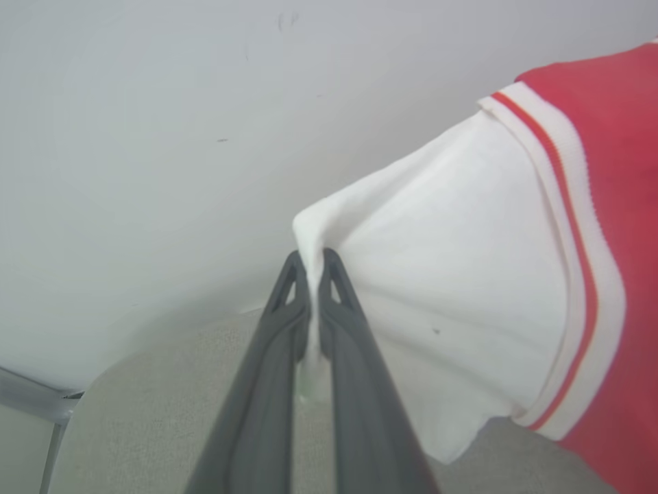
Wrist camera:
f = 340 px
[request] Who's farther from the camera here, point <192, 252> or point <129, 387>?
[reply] point <192, 252>
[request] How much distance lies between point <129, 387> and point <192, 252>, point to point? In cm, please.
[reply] 20.2 centimeters
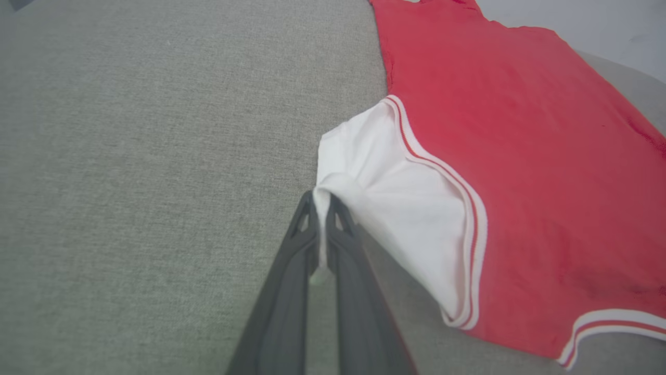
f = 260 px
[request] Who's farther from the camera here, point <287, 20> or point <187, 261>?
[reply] point <287, 20>
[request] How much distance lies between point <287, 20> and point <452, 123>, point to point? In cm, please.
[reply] 19.9 centimeters
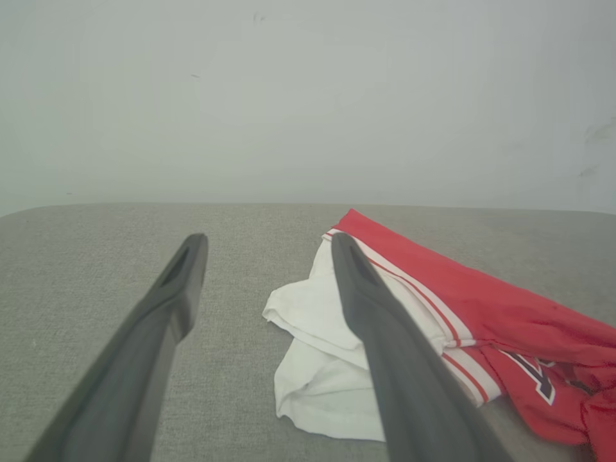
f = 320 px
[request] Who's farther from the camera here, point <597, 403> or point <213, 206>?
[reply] point <213, 206>
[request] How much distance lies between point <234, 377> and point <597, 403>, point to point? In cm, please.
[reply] 23.9 centimeters
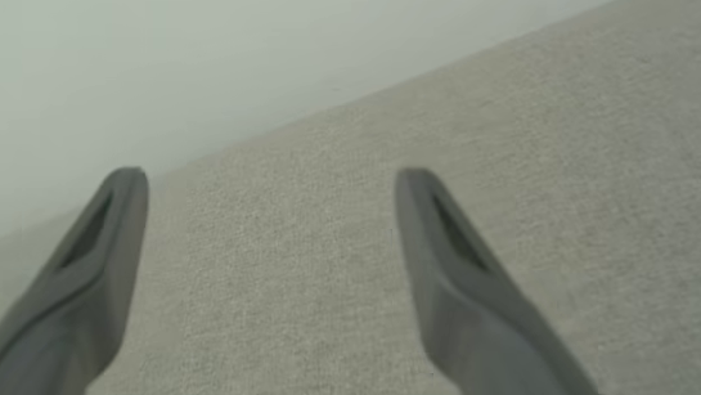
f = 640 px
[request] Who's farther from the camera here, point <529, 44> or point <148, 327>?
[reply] point <529, 44>
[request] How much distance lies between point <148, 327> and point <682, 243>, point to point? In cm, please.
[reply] 25.9 centimeters
